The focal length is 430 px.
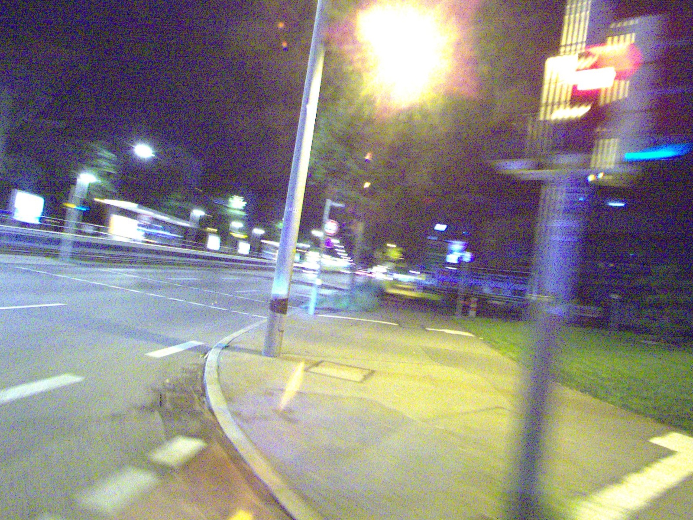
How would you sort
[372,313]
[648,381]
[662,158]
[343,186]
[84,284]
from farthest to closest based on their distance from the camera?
[343,186]
[372,313]
[84,284]
[648,381]
[662,158]

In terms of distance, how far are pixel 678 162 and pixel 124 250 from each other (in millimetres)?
37389

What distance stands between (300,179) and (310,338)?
3.59m

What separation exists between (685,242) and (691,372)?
5714 cm

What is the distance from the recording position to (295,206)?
22.9ft

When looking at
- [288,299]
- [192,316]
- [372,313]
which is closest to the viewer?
[288,299]

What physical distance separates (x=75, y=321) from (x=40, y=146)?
1595 inches

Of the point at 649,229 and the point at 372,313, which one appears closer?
the point at 372,313

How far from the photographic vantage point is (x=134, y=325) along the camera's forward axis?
8116 mm

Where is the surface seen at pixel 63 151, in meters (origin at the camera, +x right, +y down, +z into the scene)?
(-26.46, -9.71, 39.06)

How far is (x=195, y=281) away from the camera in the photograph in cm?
2011

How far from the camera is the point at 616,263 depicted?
47319 millimetres

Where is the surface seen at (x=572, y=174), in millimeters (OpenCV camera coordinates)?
(1360, -494, 2655)

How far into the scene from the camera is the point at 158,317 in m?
9.37

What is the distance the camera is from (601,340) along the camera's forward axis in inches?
541

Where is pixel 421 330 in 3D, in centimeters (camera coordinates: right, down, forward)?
(230, 211, 1330)

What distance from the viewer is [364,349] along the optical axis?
27.6 feet

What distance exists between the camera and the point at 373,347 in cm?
880

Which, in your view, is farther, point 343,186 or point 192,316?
point 343,186

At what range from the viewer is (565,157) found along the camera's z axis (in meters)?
2.48

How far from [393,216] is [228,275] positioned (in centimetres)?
1240

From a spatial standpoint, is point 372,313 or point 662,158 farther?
point 372,313

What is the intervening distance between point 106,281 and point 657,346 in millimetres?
17398
